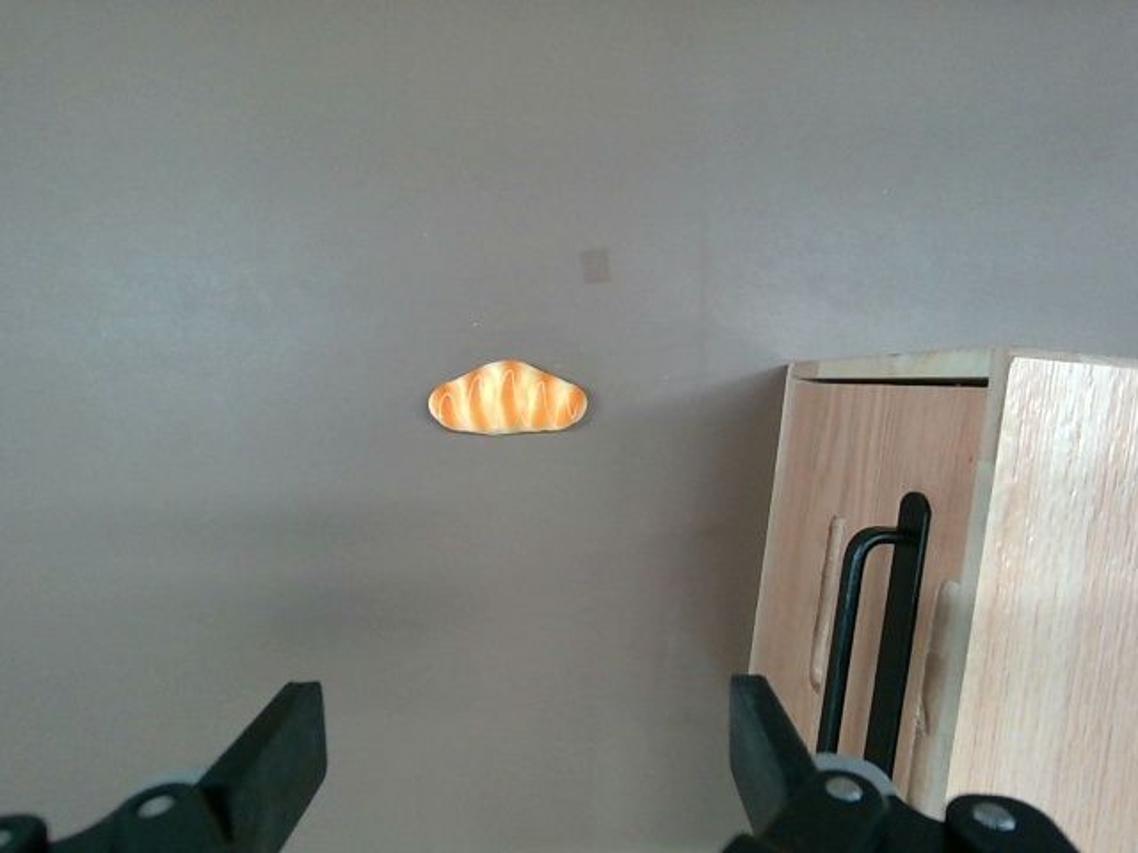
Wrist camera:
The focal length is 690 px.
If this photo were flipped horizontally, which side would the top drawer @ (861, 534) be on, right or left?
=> left
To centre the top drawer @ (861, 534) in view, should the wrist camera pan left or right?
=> right
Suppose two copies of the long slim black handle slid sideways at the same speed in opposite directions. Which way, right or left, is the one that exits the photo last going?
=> left
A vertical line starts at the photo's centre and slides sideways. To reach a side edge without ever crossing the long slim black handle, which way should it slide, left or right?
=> left
